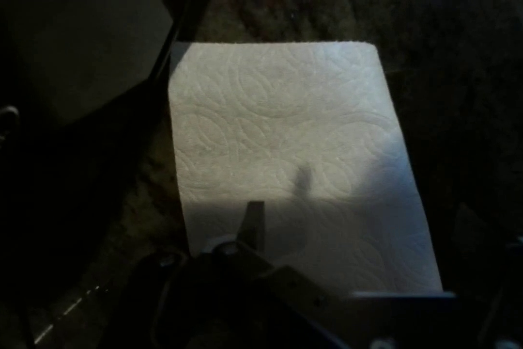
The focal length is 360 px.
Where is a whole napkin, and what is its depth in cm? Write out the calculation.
Pixel: (288, 139)
Edge pixels: (177, 168), (409, 166)
Size in pixels = √((409 − 177)² + (168 − 166)²) = 232 px
True size ≈ 15.4 cm
Depth = focal length × true size ÷ size in pixels = 360 × 15.4 ÷ 232 = 23.9 cm
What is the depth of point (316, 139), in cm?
22.4
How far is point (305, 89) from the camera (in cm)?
21.3
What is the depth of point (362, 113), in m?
0.21
